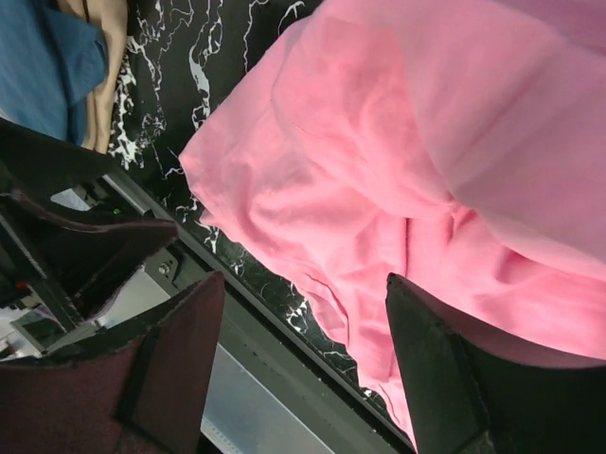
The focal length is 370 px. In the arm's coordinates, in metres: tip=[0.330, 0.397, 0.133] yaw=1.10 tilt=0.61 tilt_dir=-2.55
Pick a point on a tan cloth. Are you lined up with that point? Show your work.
Tan cloth: pixel (108, 14)
Going straight down, the gripper lands at: (384, 191)
Offset right in the image ~ -0.242 m
Offset up in the image ~ 0.083 m
Image right, in the arm's axes = (cos(yaw), sin(yaw)) = (cos(1.10), sin(1.10)) = (0.454, 0.891)
Image up, in the arm's axes = (-sin(yaw), cos(yaw)) = (-0.891, 0.454)
Move = offset right * image right + offset up * image up = -0.242 * (0.454, 0.891) + 0.083 * (-0.891, 0.454) = (-0.184, -0.178) m
Target = tip + move = (0.330, 0.397) + (-0.184, -0.178) = (0.146, 0.219) m
Length of the move = sqrt((-0.184)**2 + (-0.178)**2) = 0.256 m
Lined up (within 0.02 m)? 0.256 >= 0.02, so no
